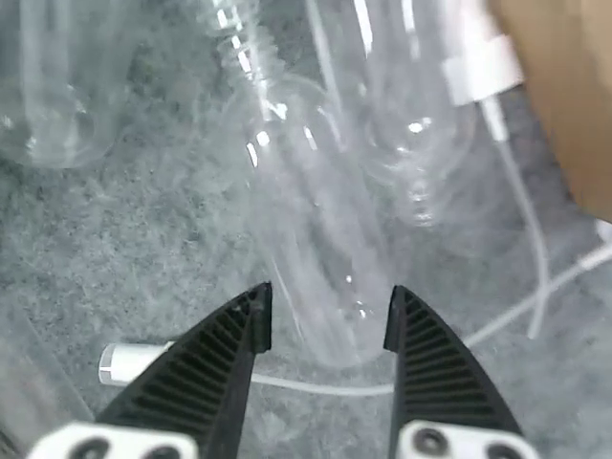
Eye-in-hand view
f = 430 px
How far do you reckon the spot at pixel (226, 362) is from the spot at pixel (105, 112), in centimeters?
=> Roughly 11.5 cm in a straight line.
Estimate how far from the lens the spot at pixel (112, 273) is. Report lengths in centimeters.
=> Around 18.1 cm.
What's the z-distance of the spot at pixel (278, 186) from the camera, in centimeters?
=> That's 17.6 cm.
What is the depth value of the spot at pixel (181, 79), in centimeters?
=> Around 16.3 cm.
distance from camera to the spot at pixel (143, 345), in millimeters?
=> 189 mm, roughly.
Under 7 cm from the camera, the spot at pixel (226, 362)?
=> nope
